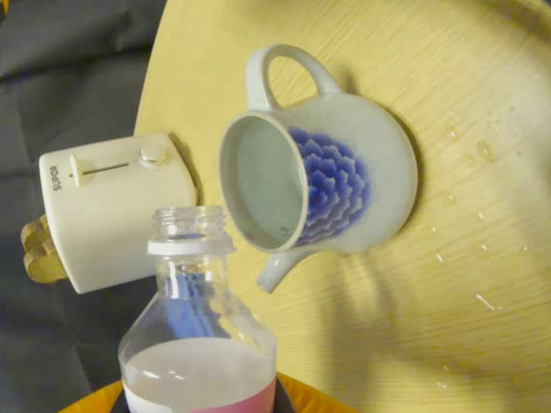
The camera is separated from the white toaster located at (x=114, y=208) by 265 millimeters.
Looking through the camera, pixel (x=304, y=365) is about 227 millimeters away.
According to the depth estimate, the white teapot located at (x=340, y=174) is 115 millimeters from the camera.
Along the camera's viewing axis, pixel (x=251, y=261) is 273 millimeters out.
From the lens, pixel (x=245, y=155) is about 133 millimeters away.
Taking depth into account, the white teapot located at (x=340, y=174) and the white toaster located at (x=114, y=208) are 231 millimeters apart.
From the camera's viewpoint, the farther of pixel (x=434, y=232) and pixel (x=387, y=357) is pixel (x=387, y=357).
